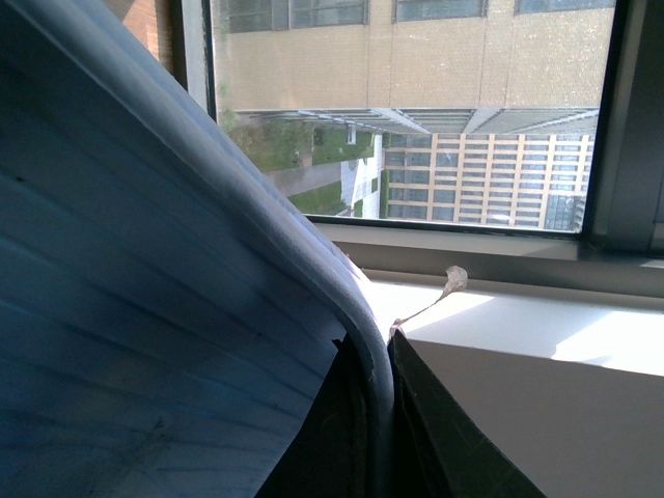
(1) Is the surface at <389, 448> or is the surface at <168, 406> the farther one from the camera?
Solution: The surface at <168, 406>.
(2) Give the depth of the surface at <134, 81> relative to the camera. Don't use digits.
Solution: Six centimetres.
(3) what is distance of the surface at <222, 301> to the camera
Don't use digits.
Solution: Nine centimetres.
